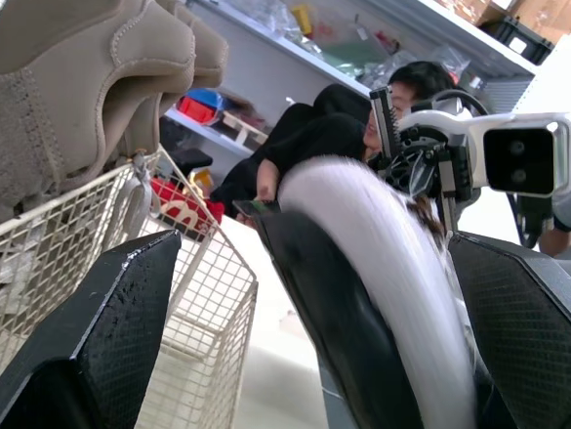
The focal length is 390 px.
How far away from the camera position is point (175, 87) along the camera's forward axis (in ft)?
0.647

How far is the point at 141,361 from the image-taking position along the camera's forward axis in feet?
0.243

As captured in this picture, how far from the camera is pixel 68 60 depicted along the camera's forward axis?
148 mm

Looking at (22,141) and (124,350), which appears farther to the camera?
(22,141)

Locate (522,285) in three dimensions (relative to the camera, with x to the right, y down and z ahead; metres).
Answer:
(0.044, 0.013, 0.072)

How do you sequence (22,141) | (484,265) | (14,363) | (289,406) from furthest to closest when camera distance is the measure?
(289,406) → (22,141) → (484,265) → (14,363)

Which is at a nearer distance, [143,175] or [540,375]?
[540,375]

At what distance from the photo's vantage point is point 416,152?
0.228 metres

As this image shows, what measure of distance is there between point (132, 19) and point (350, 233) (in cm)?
13.8

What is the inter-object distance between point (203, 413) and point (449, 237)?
0.294 meters

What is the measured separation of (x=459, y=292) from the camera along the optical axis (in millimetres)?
100

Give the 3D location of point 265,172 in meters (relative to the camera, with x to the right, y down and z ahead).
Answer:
(-0.056, -0.117, 1.068)

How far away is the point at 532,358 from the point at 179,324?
0.381 metres

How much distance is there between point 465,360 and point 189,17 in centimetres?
22.6

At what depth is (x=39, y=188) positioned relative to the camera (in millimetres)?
155

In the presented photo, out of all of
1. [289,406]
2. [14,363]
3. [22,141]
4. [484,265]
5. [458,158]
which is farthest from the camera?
[289,406]

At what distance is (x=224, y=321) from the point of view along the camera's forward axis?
0.441 m

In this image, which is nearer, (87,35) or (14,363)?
(14,363)

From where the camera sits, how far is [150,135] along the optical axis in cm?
24.7

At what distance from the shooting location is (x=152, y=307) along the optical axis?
3.21 inches

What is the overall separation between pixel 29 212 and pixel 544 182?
255 millimetres

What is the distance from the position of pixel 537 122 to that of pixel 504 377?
17.8 cm

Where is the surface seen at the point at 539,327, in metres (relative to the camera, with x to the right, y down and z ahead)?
(0.044, 0.020, 0.067)
